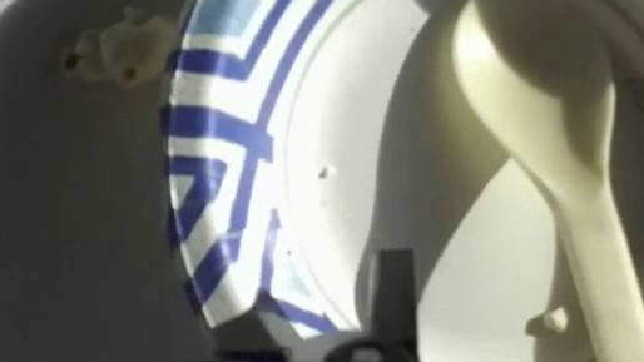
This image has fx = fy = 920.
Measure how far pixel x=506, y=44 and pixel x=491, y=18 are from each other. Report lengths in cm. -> 0.7cm
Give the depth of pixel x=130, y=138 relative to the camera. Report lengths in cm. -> 20.4cm
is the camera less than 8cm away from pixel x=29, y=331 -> no
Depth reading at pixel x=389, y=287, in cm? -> 14.7cm
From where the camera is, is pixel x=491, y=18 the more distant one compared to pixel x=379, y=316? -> yes
